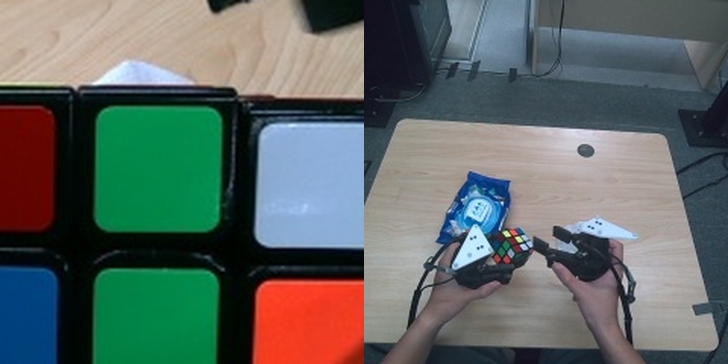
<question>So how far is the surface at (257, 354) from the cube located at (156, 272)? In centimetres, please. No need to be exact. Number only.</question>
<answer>2</answer>
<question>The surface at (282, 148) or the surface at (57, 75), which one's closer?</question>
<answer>surface at (282, 148)</answer>
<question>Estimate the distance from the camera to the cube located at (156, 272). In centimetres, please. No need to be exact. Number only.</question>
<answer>8</answer>
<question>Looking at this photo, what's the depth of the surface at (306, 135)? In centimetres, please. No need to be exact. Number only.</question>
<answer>8</answer>
